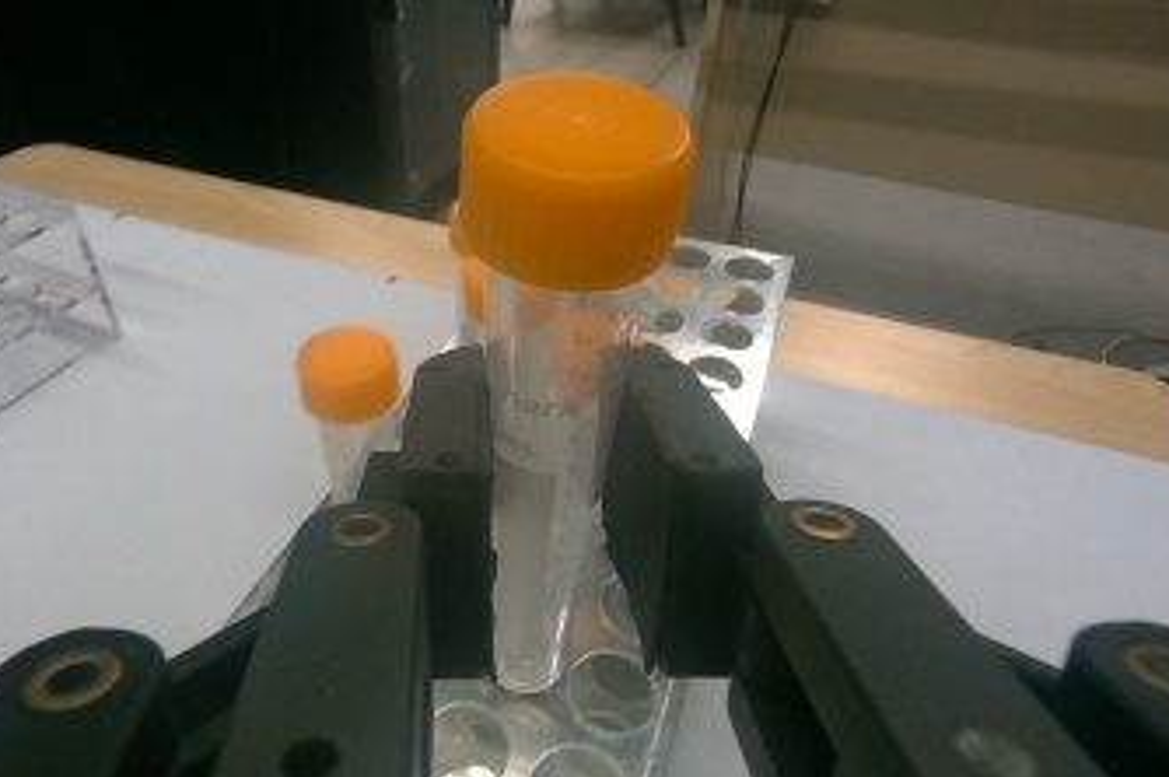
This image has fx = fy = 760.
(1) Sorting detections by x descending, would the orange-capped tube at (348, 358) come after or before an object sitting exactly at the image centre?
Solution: After.
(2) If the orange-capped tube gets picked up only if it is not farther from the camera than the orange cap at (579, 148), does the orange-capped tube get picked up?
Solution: No.
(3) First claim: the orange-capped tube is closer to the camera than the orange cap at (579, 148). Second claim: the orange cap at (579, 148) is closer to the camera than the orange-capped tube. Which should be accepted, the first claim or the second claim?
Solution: The second claim.
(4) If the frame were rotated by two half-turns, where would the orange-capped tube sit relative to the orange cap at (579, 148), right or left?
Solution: Left.
